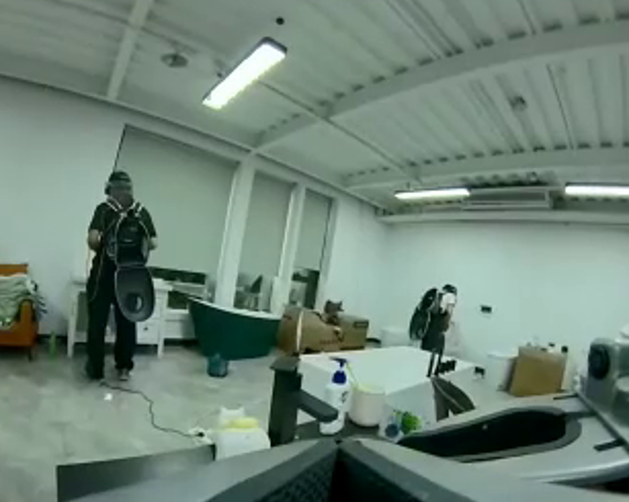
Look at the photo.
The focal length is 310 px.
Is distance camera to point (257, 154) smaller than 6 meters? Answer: Yes.
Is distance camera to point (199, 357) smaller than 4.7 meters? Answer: Yes.
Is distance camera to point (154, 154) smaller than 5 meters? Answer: Yes.
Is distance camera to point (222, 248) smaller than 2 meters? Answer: No.
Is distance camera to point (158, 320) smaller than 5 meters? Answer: Yes.
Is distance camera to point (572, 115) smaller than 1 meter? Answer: No.
